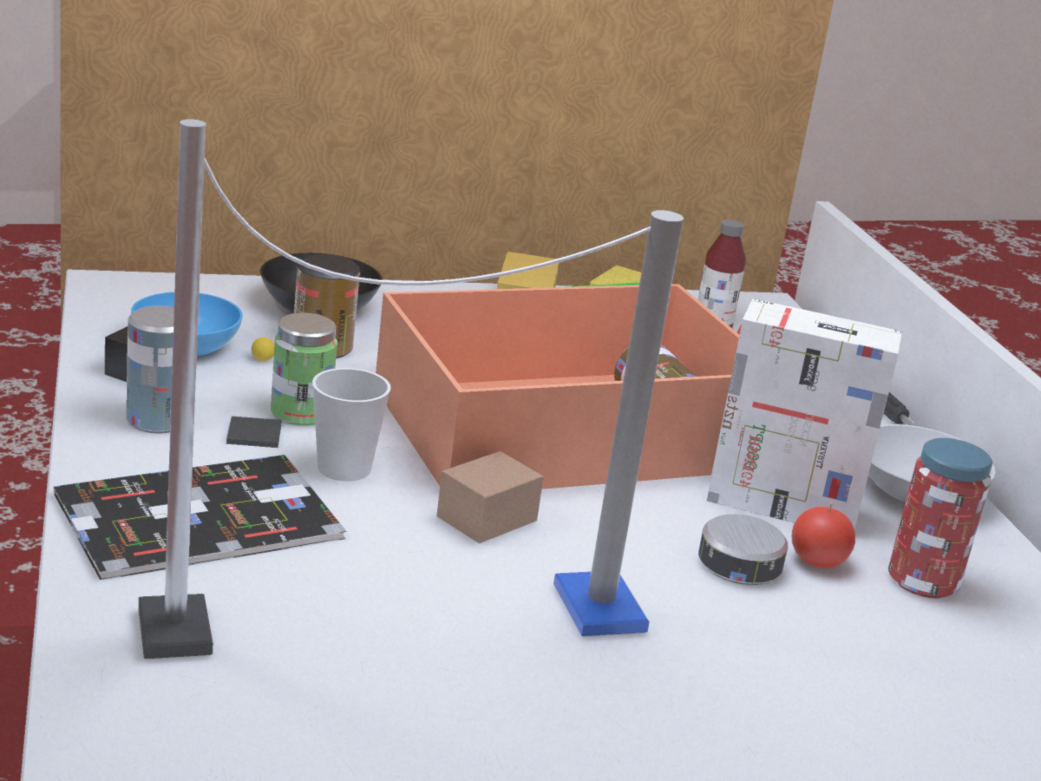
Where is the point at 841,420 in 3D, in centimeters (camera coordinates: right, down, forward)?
(32.7, 3.0, 156.9)

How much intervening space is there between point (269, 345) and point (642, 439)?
2.043 ft

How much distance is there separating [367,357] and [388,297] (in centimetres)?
15.6

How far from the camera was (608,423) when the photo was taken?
63.82 inches

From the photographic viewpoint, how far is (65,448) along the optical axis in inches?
62.15

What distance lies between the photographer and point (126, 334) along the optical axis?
68.21 inches

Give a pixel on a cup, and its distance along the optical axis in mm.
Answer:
(348, 421), 1550 mm

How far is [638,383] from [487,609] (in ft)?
0.85

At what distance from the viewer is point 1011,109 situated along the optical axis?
4750 mm

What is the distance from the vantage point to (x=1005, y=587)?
1.56 metres

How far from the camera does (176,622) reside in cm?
129.9

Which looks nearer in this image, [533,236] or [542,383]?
[542,383]

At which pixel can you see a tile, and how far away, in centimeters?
(254, 431), 164.9 centimeters

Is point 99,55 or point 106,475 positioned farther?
point 99,55

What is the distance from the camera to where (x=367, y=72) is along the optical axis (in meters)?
2.05

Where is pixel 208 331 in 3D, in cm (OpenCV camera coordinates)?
(-37.7, -7.1, 186.5)

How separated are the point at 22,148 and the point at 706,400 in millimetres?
2593

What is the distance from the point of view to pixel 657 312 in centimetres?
129.1

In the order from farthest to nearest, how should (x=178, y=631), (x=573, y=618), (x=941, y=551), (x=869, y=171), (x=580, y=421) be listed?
(x=869, y=171)
(x=580, y=421)
(x=941, y=551)
(x=573, y=618)
(x=178, y=631)
